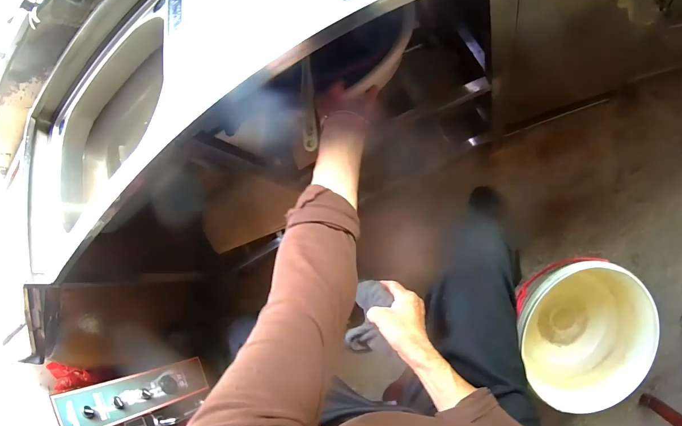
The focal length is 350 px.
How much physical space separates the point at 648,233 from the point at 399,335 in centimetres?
81.2

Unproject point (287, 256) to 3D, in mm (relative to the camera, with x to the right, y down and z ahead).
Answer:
(-55, 43, 350)

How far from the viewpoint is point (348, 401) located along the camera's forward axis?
19.45 inches

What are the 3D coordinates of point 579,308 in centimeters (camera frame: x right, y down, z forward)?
(62.1, 24.2, 73.3)

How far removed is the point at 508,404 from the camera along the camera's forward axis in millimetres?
364

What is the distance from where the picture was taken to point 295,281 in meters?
0.314

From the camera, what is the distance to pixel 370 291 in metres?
0.505

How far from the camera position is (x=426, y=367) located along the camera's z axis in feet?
1.333

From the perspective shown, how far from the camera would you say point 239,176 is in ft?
3.435

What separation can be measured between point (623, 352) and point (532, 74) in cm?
76.8

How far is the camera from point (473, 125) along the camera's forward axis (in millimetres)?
872

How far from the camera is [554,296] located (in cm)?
77.7

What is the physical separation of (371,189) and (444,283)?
588 mm

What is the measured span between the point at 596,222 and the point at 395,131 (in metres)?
0.626

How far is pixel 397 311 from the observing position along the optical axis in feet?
1.507

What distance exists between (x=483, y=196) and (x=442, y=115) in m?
0.251

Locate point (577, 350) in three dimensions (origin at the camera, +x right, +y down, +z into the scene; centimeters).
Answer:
(60.9, 35.3, 70.5)
